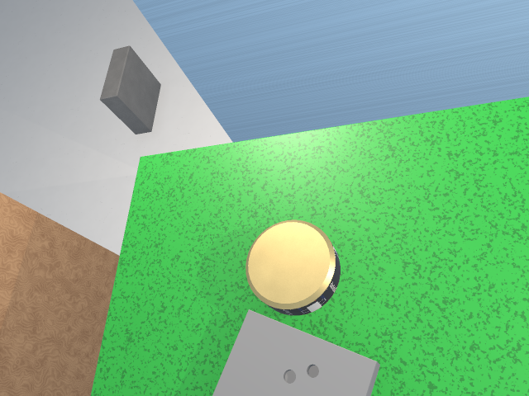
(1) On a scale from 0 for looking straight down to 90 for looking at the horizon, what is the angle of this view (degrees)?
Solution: 33°
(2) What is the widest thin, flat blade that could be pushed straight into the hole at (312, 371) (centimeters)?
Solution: 1.0 centimeters
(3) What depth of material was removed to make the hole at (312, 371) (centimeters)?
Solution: 0.7 centimeters
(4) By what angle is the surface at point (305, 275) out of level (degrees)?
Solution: 0°
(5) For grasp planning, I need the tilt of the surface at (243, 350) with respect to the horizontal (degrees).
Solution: 0°
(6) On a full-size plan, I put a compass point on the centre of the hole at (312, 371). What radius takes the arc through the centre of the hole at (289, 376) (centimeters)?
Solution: 2.0 centimeters
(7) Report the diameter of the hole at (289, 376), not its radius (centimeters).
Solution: 1.1 centimeters
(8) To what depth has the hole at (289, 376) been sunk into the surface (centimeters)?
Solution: 0.5 centimeters
